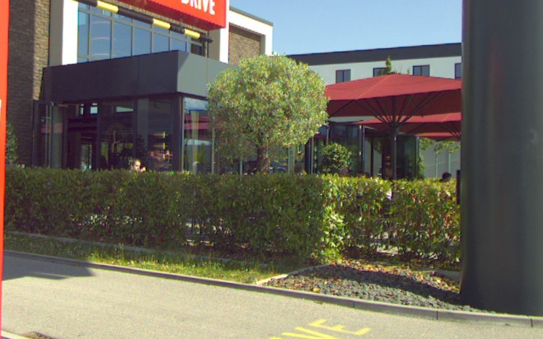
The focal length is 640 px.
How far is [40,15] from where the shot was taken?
1580 centimetres

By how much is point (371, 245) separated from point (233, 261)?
2.47 meters

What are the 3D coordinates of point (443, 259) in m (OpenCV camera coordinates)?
(2.26, 1.18, 9.50)

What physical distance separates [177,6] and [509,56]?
3669 mm

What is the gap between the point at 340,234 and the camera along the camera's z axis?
1030 cm

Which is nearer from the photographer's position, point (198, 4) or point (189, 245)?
point (198, 4)

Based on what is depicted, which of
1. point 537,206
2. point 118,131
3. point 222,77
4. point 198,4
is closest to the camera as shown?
point 198,4

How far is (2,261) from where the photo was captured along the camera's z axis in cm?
848

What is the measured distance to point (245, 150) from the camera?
1115cm

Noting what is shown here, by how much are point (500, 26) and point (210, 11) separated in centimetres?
315

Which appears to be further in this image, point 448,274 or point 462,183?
point 448,274

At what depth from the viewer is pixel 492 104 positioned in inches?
299

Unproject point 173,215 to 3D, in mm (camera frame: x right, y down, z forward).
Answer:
(-1556, 694, 10060)

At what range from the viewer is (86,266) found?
8.46 metres

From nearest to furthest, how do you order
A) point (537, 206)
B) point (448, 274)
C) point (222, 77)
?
point (537, 206) < point (448, 274) < point (222, 77)

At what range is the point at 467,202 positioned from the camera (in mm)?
7824

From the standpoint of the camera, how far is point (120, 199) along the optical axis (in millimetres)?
10299

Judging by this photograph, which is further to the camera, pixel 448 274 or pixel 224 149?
pixel 224 149

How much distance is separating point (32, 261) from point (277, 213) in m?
3.45

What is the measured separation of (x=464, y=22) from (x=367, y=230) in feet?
11.2

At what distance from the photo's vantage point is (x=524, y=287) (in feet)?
24.4

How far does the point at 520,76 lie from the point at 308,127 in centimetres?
350

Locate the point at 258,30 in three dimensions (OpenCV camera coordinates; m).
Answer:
(-0.60, -5.27, 25.67)
